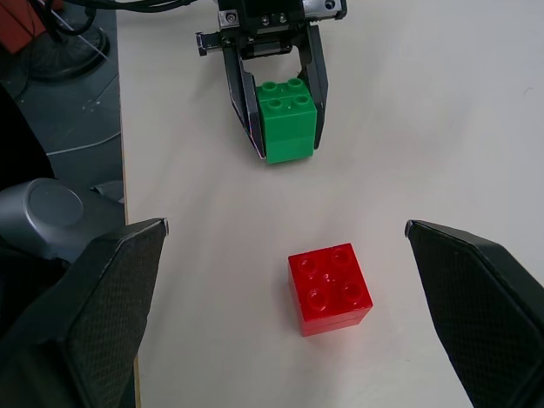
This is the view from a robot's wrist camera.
### From the camera's point of view, which is nearer: the spot at pixel (147,214) or the red cube seen at (331,290)?
The red cube seen at (331,290)

